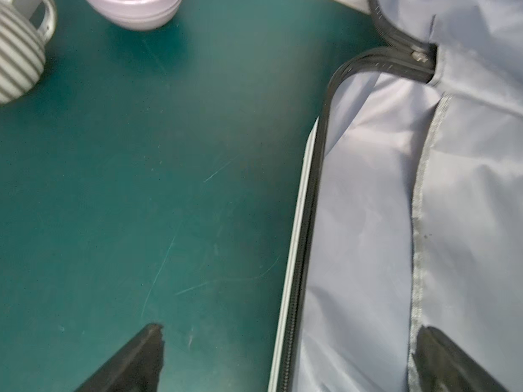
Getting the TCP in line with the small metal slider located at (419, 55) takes thirteen centimetres right and seven centimetres up.
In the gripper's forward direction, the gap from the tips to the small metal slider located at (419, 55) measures twenty-five centimetres.
